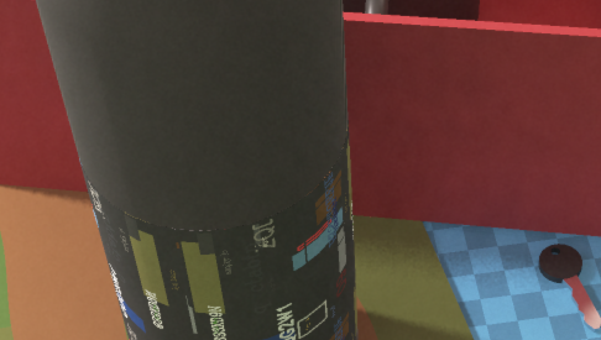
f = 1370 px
* **the key at pixel (568, 276) camera range (cm):** 58.3
* **the point at (346, 155) camera range (cm):** 44.2
* **the point at (19, 287) camera range (cm):** 59.8
* **the point at (539, 71) camera range (cm):** 52.6
* **the point at (250, 278) camera range (cm):** 43.7
* **the point at (137, 306) camera range (cm):** 46.6
* **depth of the point at (533, 144) (cm):** 55.8
* **range the key at pixel (568, 276) to the point at (250, 278) (cm):** 19.6
